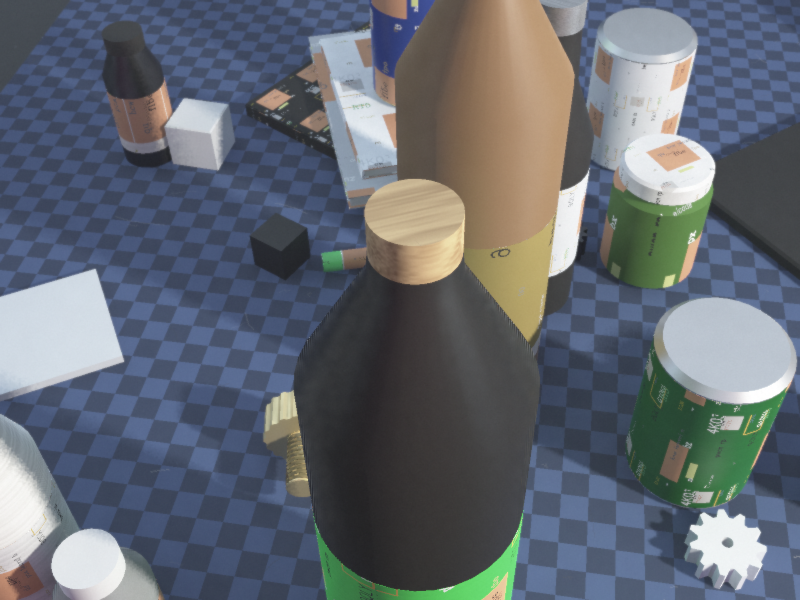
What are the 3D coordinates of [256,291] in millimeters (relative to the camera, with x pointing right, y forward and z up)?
(-104, 698, 6)

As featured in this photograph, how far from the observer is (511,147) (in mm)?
454

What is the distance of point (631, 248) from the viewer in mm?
665

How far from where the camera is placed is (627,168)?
2.092 feet

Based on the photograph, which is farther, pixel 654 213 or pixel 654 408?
pixel 654 213

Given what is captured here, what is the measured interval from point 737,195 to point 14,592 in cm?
56.8

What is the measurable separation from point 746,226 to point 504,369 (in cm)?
46.4

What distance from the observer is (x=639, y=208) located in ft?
2.096

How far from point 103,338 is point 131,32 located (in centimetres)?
23.7

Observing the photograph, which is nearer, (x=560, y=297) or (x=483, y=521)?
(x=483, y=521)

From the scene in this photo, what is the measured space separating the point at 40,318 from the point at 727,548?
47.1 cm

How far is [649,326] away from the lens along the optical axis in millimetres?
668

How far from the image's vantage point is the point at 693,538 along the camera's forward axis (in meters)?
0.546

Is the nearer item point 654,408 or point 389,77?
point 654,408

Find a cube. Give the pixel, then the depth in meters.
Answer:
(200, 134), 0.767 meters

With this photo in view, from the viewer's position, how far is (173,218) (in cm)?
75.3

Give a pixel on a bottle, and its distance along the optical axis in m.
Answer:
[417,415], 0.308 m

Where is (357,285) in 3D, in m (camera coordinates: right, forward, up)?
(-0.014, 0.311, 0.005)

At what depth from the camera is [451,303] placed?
29.9 centimetres
